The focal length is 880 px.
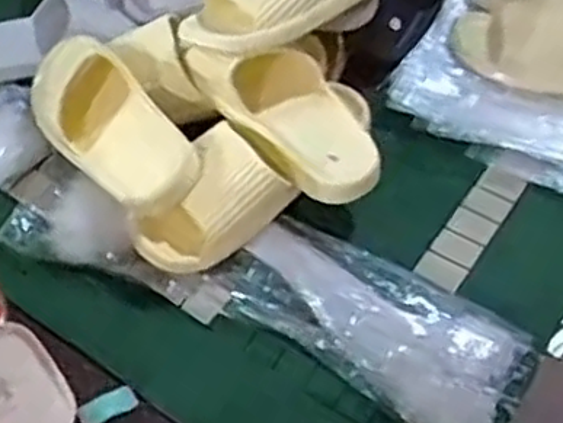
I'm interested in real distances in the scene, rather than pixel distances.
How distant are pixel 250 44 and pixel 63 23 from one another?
0.25m

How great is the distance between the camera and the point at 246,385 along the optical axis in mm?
732

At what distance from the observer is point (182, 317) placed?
75.6cm

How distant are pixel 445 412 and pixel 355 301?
0.11m

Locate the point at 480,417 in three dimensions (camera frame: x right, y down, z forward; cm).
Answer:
(14.6, 15.2, 69.4)

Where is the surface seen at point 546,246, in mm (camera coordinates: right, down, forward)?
(236, 29, 832)

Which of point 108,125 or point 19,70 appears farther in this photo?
point 19,70

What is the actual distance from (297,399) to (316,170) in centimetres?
20.1

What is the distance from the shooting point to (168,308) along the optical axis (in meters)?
0.76

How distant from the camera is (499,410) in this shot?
704mm

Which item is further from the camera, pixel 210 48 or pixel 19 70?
pixel 19 70

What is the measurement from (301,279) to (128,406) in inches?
7.08

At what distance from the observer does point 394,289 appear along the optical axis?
0.76 m

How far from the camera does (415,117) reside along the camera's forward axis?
88.4cm

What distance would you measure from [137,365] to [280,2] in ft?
1.17

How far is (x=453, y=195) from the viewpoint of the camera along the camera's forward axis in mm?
870

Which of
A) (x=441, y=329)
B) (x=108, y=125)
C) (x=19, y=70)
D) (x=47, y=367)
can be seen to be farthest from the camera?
(x=19, y=70)

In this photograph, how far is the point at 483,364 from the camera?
0.70 meters

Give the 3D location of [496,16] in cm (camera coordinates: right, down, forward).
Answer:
(22.0, -20.2, 91.9)

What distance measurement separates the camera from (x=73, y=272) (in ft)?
2.51

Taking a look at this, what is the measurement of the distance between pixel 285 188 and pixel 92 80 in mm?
202

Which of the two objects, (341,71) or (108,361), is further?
(341,71)

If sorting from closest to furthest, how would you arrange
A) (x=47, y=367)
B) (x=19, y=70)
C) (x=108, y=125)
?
(x=47, y=367)
(x=108, y=125)
(x=19, y=70)
